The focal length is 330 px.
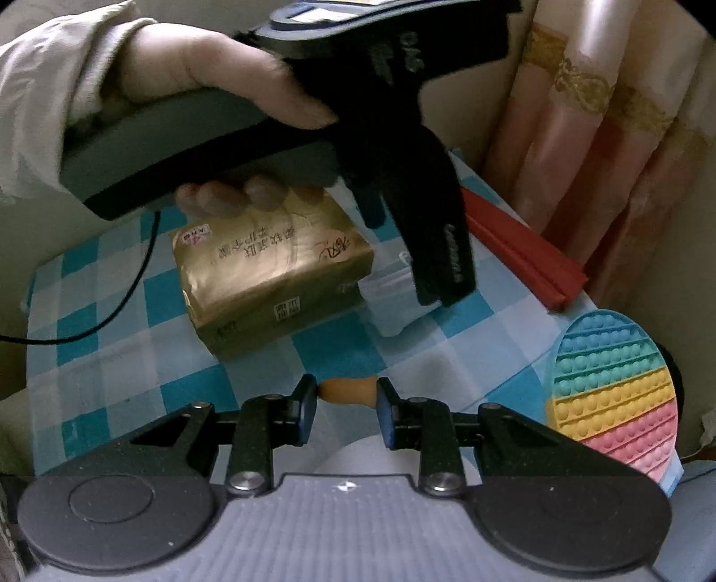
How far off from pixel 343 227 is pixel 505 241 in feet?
0.58

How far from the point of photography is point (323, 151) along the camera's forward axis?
0.13 m

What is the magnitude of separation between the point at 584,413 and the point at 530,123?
0.42 m

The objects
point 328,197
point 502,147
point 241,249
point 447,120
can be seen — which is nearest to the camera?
point 241,249

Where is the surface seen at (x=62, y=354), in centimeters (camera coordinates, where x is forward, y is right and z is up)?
(23.1, -27.3, -4.5)

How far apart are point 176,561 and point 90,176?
13.5cm

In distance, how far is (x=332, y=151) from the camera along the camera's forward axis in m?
0.13

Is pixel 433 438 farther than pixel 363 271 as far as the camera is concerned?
No

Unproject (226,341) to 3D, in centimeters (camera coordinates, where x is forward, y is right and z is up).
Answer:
(22.4, -8.5, -2.4)

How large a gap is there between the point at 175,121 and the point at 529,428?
0.15 m

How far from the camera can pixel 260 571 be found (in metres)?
0.03

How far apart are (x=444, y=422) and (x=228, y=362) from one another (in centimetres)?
20.0

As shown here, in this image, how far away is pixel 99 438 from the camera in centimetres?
19.8

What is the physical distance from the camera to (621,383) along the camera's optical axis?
23.4cm

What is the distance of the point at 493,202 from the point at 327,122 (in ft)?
1.06

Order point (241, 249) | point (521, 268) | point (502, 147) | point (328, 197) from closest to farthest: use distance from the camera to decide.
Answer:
point (241, 249), point (328, 197), point (521, 268), point (502, 147)

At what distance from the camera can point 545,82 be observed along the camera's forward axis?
13.14 inches

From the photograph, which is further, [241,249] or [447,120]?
[447,120]

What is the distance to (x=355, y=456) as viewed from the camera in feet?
0.49

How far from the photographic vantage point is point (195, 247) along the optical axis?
8.81 inches

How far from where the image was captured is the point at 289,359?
0.25 meters

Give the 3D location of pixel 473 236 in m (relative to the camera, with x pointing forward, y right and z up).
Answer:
(0.332, 0.134, 0.075)

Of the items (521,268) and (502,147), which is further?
(502,147)
